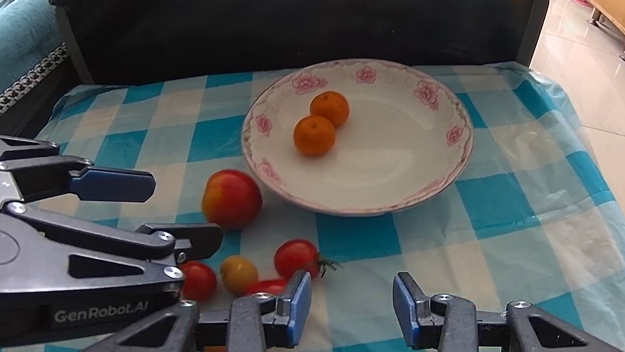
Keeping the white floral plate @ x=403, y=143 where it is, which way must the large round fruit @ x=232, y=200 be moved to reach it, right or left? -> right
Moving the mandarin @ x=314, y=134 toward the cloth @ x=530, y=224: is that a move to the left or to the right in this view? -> right
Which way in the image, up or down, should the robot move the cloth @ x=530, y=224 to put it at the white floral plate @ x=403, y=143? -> up
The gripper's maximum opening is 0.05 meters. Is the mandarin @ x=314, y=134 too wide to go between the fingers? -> nope
